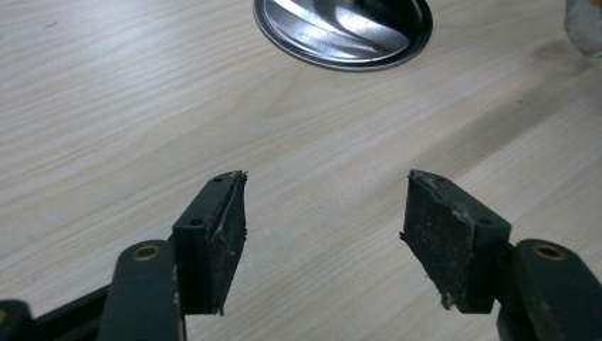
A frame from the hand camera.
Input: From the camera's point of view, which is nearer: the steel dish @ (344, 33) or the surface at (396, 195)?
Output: the surface at (396, 195)
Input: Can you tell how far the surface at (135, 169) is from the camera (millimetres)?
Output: 175 millimetres
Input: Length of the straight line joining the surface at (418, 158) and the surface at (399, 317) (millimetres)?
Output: 97 millimetres
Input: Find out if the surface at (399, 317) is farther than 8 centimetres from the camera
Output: yes
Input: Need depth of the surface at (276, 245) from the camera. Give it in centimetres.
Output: 16.3 centimetres
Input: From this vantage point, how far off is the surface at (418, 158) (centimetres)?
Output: 19.8 centimetres
